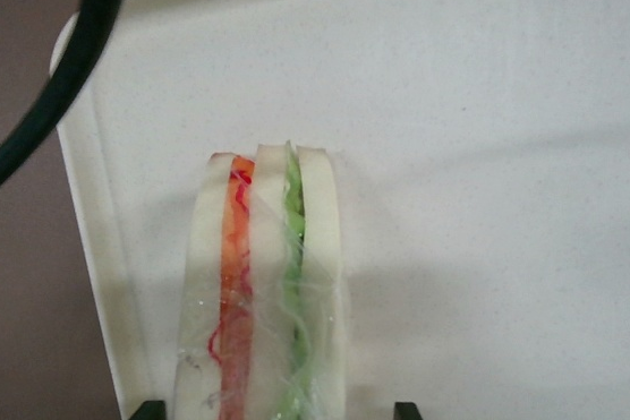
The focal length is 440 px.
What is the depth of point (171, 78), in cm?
17.4
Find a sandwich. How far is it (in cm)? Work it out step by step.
Pixel: (257, 334)
Edge pixels: (179, 339), (344, 340)
Size in pixels = √((344 − 179)² + (340 − 339)²) = 165 px
True size ≈ 5.0 cm
Depth = focal length × true size ÷ size in pixels = 440 × 5.0 ÷ 165 = 13.3 cm
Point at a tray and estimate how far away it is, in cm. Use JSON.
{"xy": [495, 221], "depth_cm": 16.7}
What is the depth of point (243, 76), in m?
0.171
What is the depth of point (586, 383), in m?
0.173
